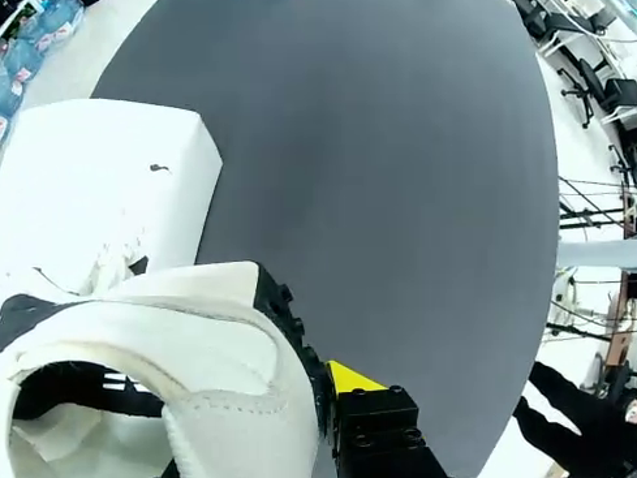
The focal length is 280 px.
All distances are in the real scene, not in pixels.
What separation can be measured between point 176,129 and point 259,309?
0.194 meters

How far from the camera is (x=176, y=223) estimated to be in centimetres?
23.8

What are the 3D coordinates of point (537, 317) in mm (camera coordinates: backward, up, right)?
(-424, -152, 463)

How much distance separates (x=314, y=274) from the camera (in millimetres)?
358

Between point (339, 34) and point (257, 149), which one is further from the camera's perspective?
point (339, 34)

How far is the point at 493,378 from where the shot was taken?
0.398m

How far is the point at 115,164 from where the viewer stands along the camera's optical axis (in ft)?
0.688

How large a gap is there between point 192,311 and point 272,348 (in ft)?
0.094

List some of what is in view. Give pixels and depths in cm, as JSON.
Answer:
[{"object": "white box", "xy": [104, 188], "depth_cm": 21.5}, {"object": "shoe", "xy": [150, 344], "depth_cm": 6.4}]

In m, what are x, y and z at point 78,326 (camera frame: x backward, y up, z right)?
(-0.059, -0.026, -0.076)

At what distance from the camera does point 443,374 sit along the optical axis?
380mm

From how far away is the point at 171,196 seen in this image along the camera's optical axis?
0.210 m

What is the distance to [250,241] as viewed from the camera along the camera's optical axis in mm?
348

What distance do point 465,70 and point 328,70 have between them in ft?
1.000

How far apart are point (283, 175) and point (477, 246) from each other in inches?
12.90

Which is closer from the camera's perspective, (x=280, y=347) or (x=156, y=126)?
(x=280, y=347)

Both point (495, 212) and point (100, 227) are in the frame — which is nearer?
point (100, 227)

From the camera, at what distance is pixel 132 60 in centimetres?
33.5
